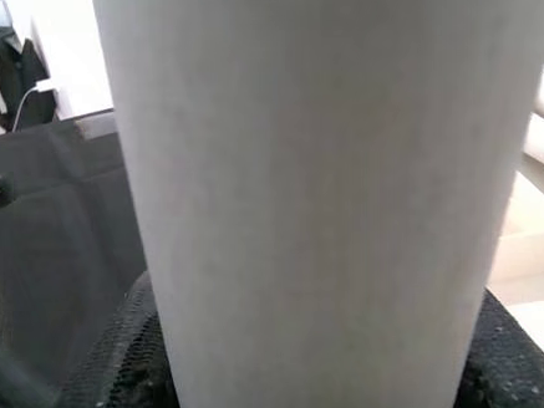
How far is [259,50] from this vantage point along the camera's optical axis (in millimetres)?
41

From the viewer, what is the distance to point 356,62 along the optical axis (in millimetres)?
41

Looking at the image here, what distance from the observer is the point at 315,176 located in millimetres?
46

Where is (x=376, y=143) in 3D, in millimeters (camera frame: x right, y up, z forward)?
(9, 5, 44)

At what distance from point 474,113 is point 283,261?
2.2 centimetres

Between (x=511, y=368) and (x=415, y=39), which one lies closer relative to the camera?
(x=415, y=39)

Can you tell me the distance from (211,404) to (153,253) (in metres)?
0.02

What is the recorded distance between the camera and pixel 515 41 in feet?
0.14

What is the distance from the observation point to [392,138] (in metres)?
0.04

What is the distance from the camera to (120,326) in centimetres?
6.9

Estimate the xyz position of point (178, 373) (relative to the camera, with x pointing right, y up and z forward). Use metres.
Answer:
(-0.011, -0.019, 0.057)

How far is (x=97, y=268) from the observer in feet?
1.17

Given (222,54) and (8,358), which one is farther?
(8,358)

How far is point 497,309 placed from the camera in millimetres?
71

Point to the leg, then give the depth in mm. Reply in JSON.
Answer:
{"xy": [328, 161], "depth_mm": 45}

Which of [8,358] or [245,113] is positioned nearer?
[245,113]

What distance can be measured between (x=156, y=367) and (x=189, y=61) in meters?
0.04

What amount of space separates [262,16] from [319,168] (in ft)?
0.05
